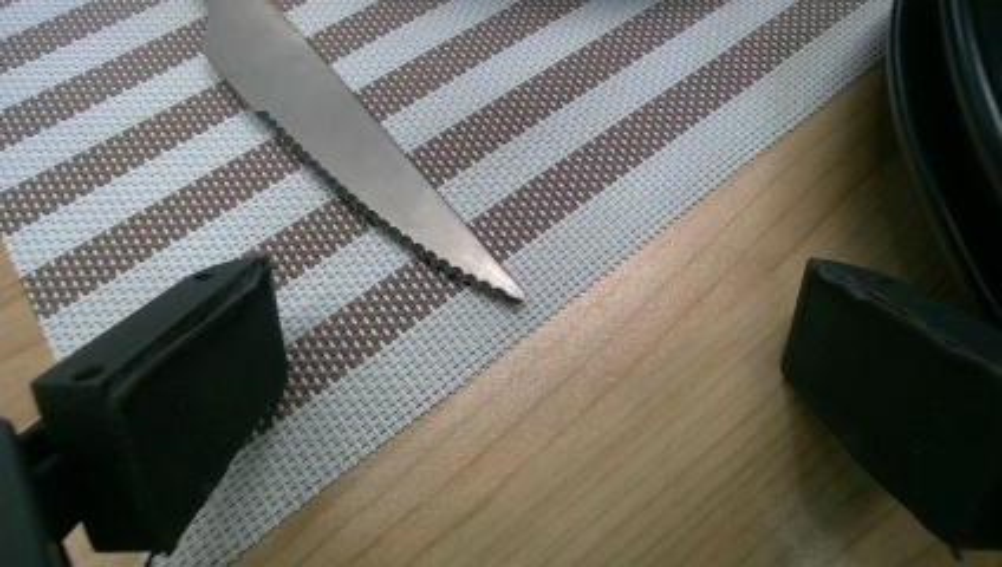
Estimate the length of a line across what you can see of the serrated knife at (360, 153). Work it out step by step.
True size ≈ 1.7 cm
Endpoints: (328, 182), (384, 132)
Size in pixels = √((384 − 328)² + (182 − 132)²) = 75 px
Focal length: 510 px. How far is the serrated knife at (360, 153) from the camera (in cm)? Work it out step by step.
Depth = focal length × true size ÷ size in pixels = 510 × 1.7 ÷ 75 = 11.6 cm
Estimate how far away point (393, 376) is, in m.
0.10
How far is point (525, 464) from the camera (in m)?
0.09
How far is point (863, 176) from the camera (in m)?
0.11
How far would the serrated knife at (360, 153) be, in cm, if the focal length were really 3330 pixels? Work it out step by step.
Depth = focal length × true size ÷ size in pixels = 3330 × 1.7 ÷ 75 = 75.5 cm
